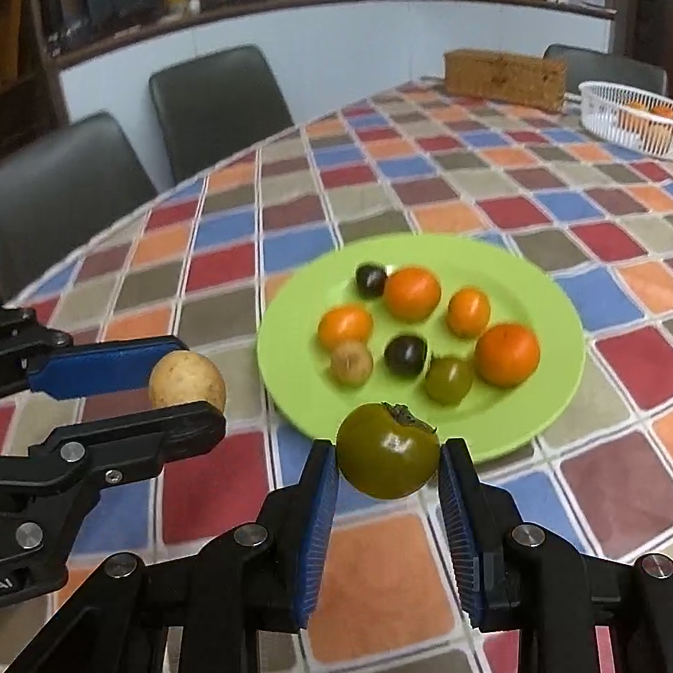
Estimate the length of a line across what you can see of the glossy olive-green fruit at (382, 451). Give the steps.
True span ≈ 2.8 cm
Opposite edges: (336, 451), (440, 451)
Span in the image = 440 - 336 = 104 px
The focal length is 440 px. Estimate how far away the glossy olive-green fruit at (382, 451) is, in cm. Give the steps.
Depth = focal length * true span / span in the image = 440 * 2.8 / 104 = 11.8 cm
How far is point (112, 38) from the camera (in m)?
0.71
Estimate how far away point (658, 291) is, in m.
0.34
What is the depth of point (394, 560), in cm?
19.8
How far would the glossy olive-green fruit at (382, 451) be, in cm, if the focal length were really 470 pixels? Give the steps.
Depth = focal length * true span / span in the image = 470 * 2.8 / 104 = 12.7 cm
